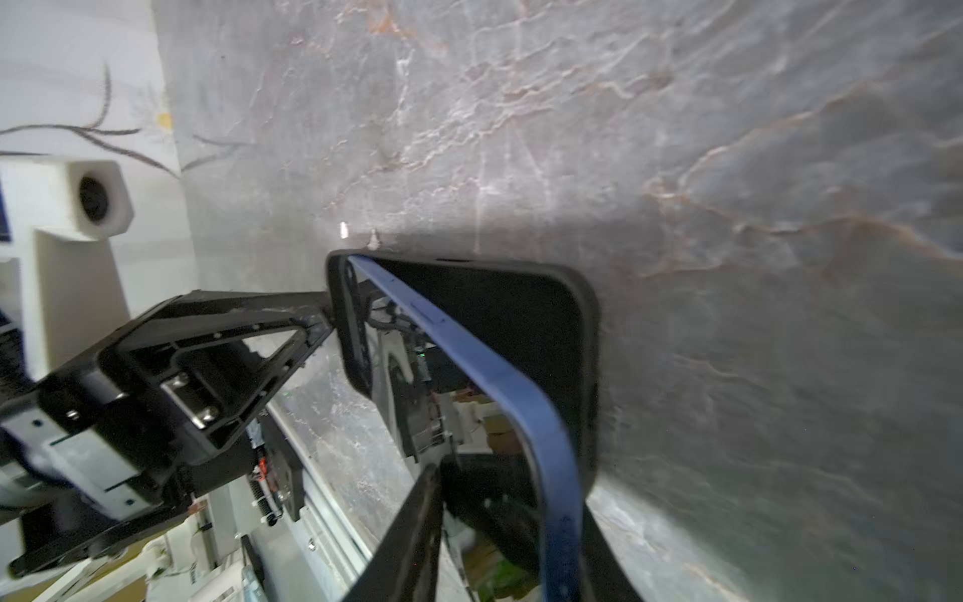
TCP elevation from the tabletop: 0.029 metres.
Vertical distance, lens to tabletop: 0.090 metres.
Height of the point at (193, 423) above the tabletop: 0.074 metres.
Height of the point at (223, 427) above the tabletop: 0.063 metres.
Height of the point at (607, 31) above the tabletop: 0.000 metres.
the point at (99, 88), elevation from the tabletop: 0.055 metres.
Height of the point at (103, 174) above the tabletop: 0.082 metres.
